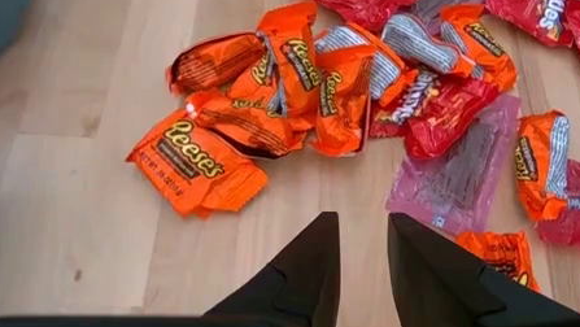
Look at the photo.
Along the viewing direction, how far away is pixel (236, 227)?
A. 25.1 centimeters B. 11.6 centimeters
A

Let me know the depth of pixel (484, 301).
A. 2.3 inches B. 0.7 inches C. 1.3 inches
A

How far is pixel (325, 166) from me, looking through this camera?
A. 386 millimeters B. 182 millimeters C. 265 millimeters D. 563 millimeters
C

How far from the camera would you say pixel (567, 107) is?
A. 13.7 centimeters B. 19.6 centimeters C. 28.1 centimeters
C

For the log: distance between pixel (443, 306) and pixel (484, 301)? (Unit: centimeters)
1.0 centimeters.

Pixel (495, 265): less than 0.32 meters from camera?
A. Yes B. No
A

